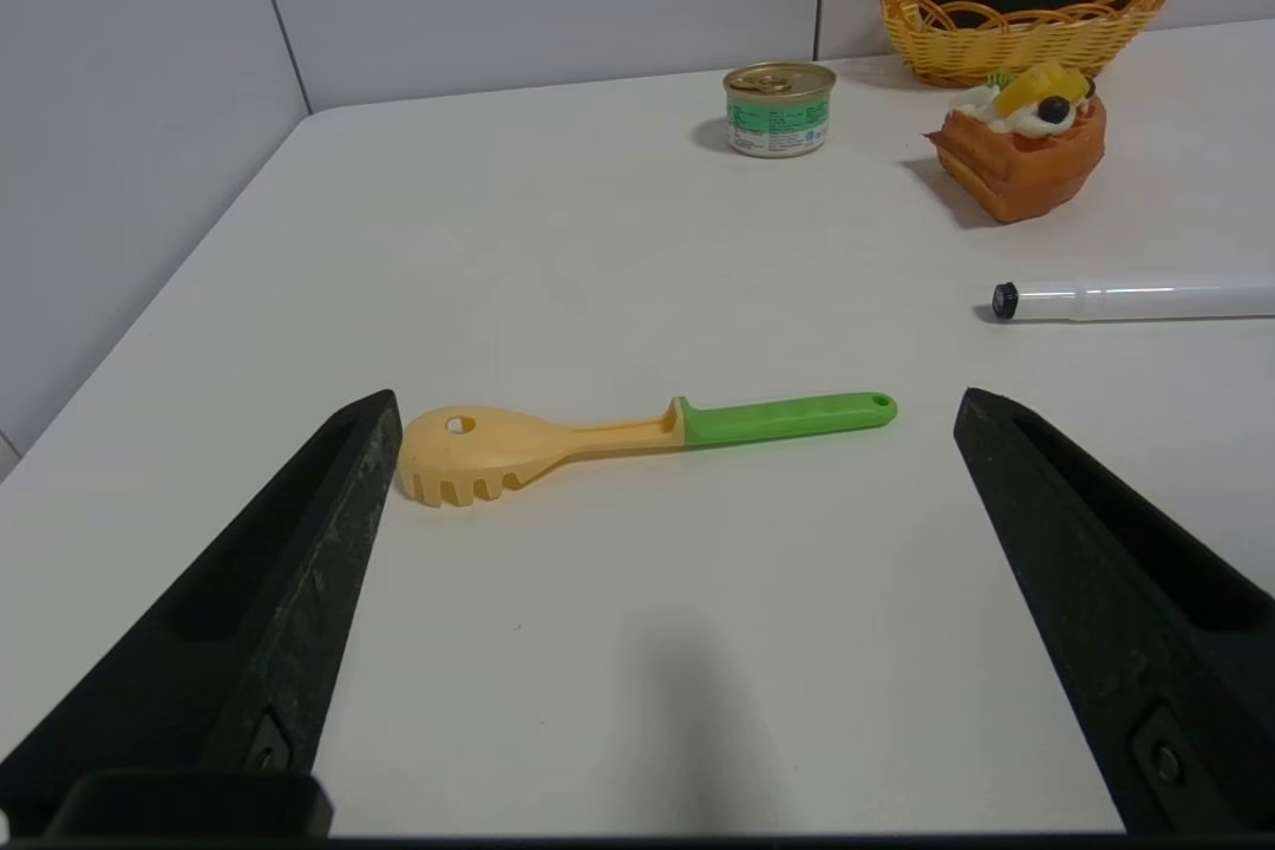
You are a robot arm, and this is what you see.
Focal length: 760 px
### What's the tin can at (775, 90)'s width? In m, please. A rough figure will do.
About 0.06 m.

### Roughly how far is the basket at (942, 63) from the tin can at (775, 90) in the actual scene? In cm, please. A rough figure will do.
About 15 cm.

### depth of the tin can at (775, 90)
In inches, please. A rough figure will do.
About 18 in.

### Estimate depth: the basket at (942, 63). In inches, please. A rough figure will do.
About 20 in.

